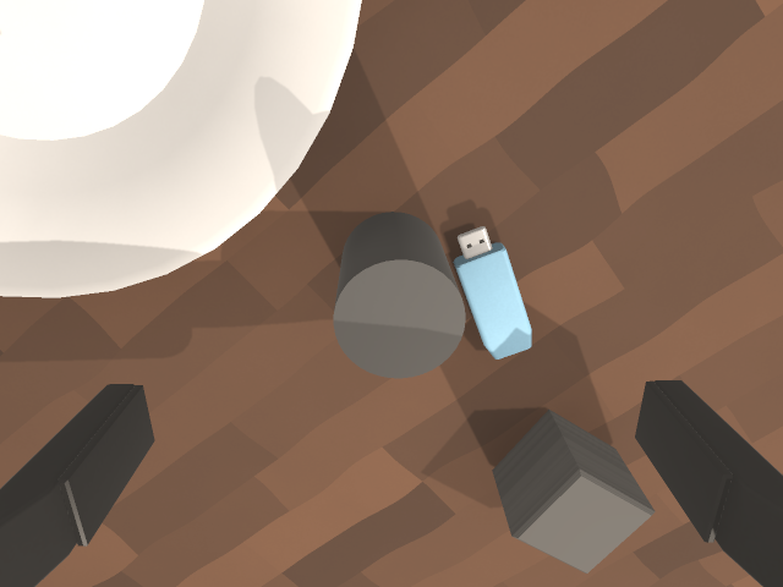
> Determine the left-right offset of the block from the fingertips. Use a full sentence.
The left/right displacement of the block relative to the tool tip is 2.0 inches right.
> Determine the left-right offset of the plug from the fingertips. Use a full sentence.
The left/right displacement of the plug relative to the tool tip is 1.1 inches right.
> Determine the left-right offset of the surface at (21,34) from the fingertips. Use a full sentence.
The left/right displacement of the surface at (21,34) relative to the tool tip is 3.4 inches left.
> Determine the left-right offset of the surface at (602,465) from the fingertips. Use a full sentence.
The left/right displacement of the surface at (602,465) relative to the tool tip is 2.5 inches right.
> How far are you from the cylinder? Measure from the fingertips. Use a full sentence.
Distance from the claw tips to the cylinder is estimated at 1.0 inches.
> How far off are the gripper fingertips from the surface at (409,114)? Use a full sentence.
From the end effector fingertips to the surface at (409,114) it is 3.0 inches.
